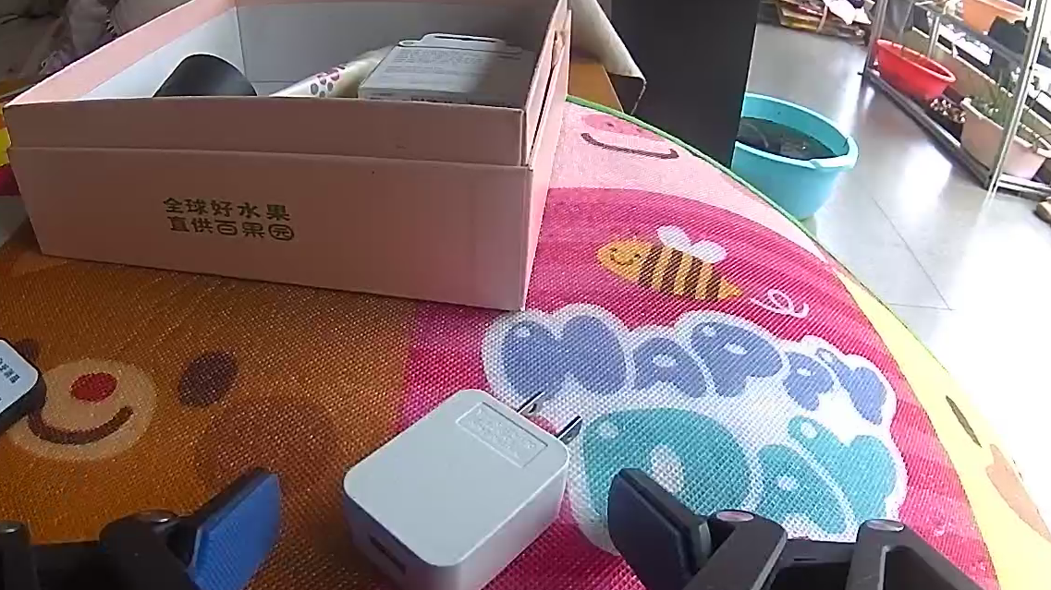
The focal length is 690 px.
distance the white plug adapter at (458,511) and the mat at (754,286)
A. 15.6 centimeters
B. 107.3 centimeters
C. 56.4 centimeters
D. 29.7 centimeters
A
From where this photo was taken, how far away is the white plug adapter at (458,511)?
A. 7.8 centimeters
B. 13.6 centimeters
B
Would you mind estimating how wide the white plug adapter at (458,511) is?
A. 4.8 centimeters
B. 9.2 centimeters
A
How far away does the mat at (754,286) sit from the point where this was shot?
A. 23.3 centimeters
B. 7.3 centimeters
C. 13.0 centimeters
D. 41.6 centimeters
A
